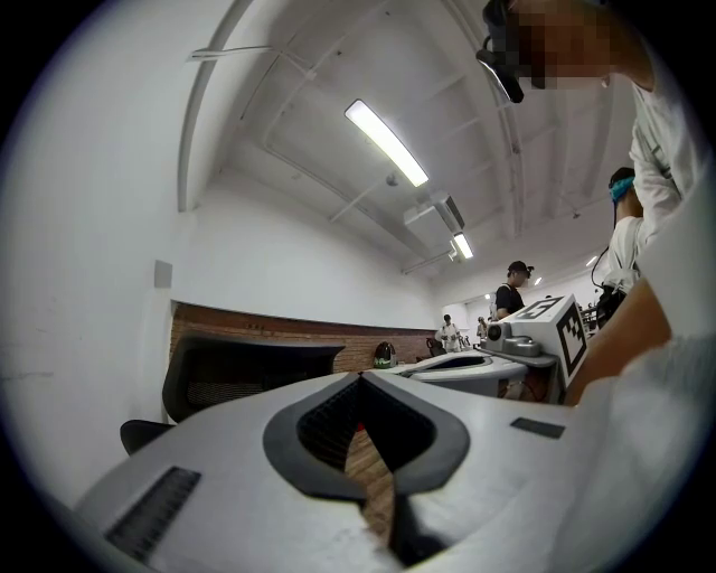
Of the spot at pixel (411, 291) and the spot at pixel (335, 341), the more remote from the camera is the spot at pixel (411, 291).
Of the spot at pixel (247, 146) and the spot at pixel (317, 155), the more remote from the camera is the spot at pixel (317, 155).
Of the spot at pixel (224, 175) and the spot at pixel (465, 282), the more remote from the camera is the spot at pixel (465, 282).
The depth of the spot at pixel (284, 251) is 2.06 metres.
